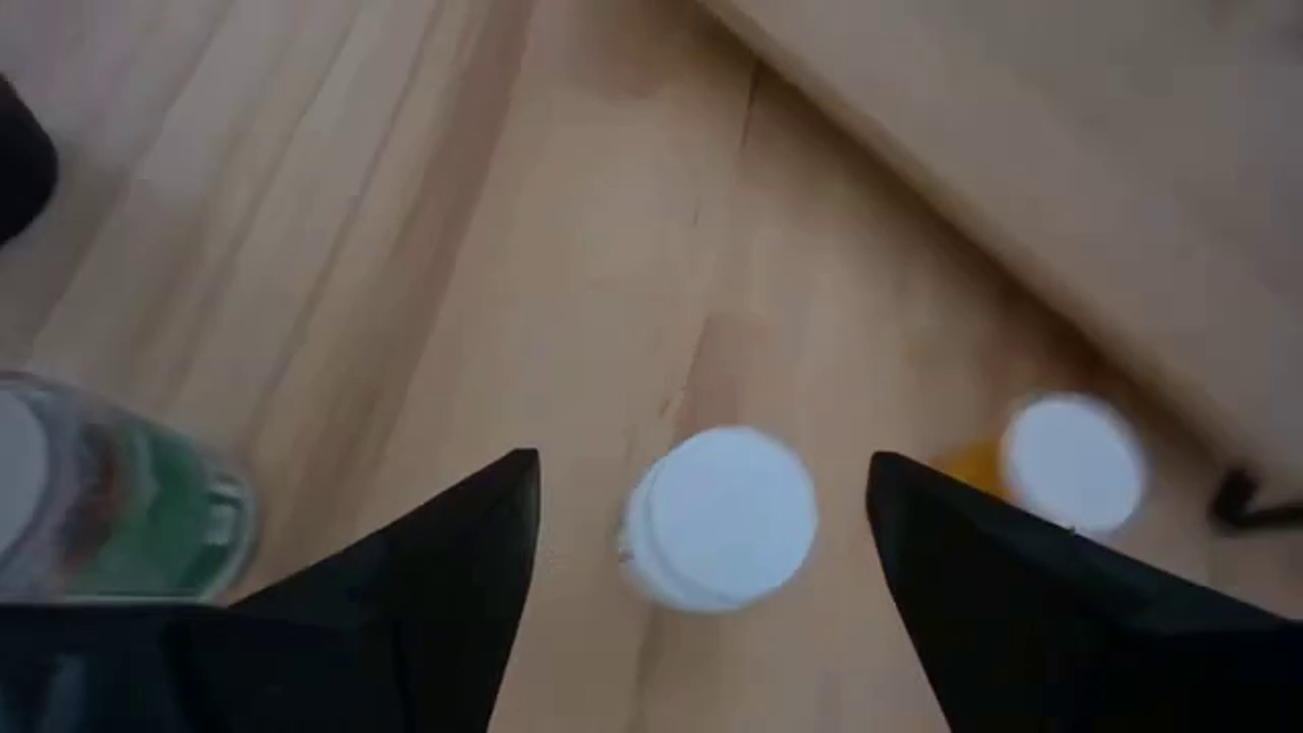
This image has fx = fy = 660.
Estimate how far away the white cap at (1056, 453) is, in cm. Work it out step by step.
Physical size ≈ 4.8 cm
Endpoints: (1005, 433), (1145, 488)
Size in pixels = sqrt((1145 - 1005)^2 + (488 - 433)^2) = 150 px
Distance from the camera = focal length * physical size / size in pixels = 660 * 4.8 / 150 = 21.1 cm
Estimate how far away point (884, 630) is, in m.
0.253
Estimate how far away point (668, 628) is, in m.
0.244
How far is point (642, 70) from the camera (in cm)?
33.2
